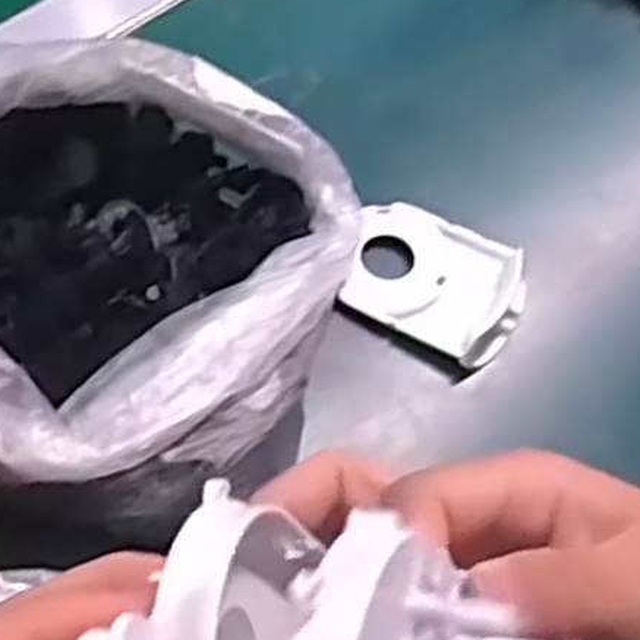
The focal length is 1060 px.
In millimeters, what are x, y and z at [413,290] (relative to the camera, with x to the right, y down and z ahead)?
(39, -12, 444)

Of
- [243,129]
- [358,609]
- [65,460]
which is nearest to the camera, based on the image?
[358,609]

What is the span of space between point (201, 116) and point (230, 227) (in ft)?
0.15

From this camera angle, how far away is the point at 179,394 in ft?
1.20

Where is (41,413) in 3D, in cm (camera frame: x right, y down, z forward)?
(-9.3, 3.1, 34.9)

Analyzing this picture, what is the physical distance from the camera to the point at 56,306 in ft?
1.34

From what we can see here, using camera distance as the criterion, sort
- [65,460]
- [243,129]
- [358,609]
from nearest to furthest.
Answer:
[358,609] → [65,460] → [243,129]

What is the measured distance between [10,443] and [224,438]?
0.07m

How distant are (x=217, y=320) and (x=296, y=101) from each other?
0.16 metres

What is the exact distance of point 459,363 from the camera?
43.0 centimetres

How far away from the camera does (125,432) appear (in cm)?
35.1

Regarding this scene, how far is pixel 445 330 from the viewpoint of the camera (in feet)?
1.42

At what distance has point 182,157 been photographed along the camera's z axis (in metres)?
0.45

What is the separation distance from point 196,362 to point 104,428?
0.04 m

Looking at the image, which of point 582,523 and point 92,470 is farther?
point 92,470

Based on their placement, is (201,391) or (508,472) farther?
(201,391)

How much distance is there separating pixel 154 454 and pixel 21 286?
101 mm

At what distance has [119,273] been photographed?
423mm

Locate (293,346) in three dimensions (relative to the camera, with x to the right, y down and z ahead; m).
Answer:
(-0.010, 0.010, 0.395)

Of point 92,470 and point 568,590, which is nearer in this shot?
point 568,590

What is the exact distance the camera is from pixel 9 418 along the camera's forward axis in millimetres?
346

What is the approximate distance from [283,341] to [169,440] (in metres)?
0.06

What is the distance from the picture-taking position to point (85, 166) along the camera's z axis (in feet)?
1.44
